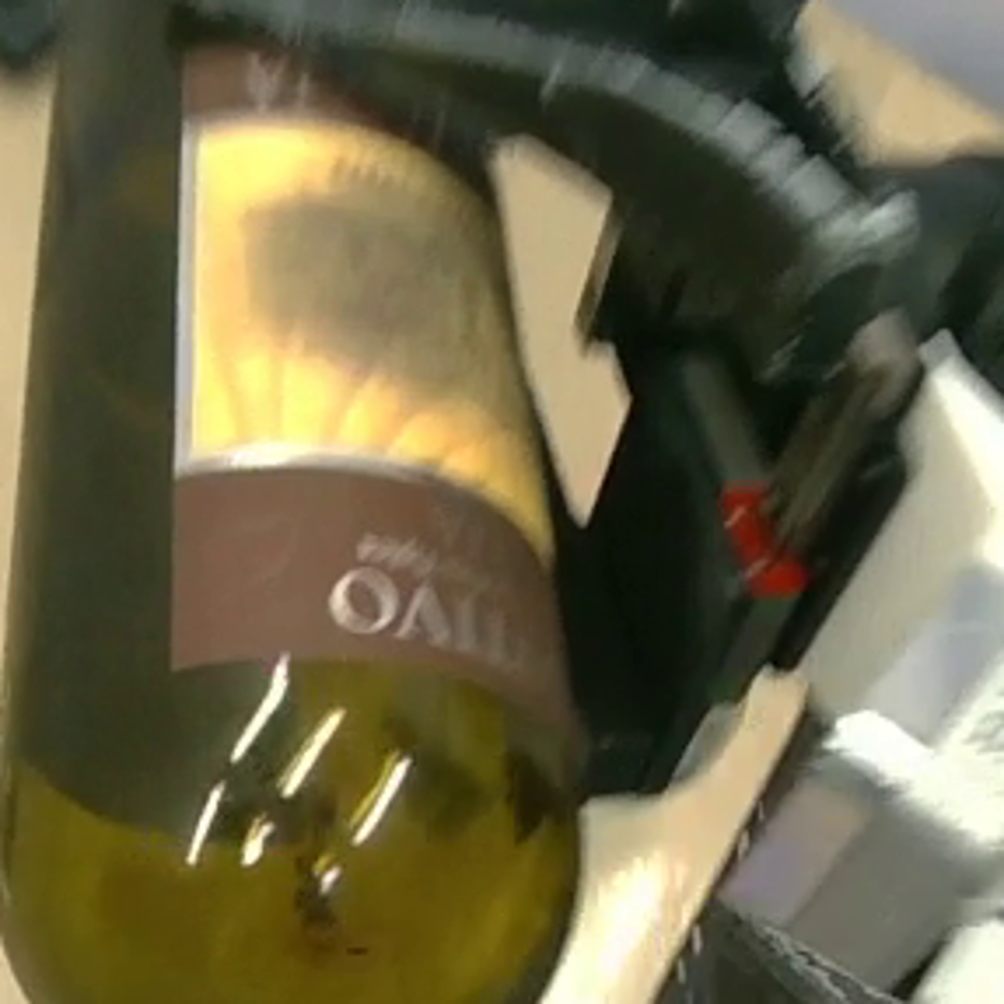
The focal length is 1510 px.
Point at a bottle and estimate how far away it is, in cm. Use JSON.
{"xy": [288, 736], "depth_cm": 15.9}
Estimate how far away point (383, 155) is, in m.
0.205
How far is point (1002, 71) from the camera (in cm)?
74.9
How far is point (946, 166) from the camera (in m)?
0.234
